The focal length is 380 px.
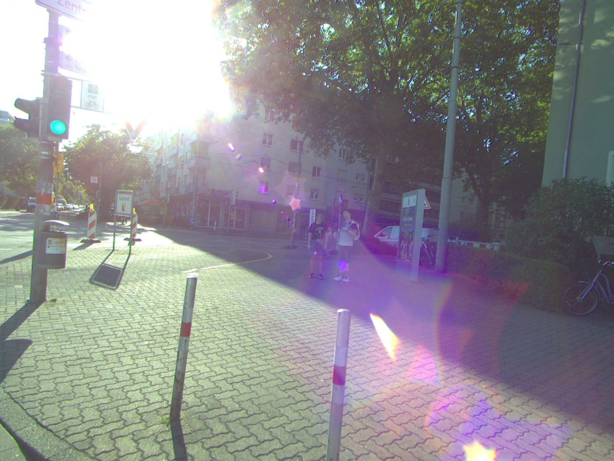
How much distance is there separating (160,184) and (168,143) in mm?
9819

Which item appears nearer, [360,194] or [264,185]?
[264,185]

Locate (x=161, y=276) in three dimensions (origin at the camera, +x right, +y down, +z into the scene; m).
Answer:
(-3.12, 0.95, 8.07)

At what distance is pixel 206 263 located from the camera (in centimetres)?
1069

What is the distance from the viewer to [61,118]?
5243mm

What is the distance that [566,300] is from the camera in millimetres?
7319

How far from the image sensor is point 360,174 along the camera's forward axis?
53.4m

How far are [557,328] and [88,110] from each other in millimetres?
8125

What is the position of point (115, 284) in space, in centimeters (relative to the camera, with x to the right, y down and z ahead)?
(-358, 97, 700)

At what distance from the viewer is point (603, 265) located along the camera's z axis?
819 centimetres

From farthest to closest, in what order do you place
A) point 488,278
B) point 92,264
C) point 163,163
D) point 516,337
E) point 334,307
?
point 163,163
point 488,278
point 92,264
point 334,307
point 516,337

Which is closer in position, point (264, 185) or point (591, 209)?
point (591, 209)

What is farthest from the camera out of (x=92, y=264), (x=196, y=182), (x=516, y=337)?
(x=196, y=182)

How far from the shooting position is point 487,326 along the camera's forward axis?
609 cm

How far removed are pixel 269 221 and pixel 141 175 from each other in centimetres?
1519

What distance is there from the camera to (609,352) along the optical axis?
521cm

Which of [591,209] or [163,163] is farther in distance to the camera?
[163,163]

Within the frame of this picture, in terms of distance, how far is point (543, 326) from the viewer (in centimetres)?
637

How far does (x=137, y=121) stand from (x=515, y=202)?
19110 mm

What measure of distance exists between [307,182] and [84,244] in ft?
117

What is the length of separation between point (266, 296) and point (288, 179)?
40.5 meters

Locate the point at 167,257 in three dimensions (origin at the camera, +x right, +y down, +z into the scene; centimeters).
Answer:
(-424, 80, 1144)

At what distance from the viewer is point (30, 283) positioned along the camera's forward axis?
667cm
